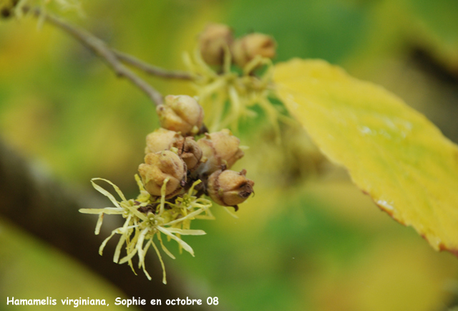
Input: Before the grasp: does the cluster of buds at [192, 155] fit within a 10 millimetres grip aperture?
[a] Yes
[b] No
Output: b
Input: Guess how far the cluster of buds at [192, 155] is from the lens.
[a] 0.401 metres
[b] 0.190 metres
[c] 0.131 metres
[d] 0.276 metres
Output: c
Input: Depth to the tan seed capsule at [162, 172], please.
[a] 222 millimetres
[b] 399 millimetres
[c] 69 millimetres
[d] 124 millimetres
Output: d
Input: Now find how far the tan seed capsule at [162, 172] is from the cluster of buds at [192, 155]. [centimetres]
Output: 0.9 centimetres
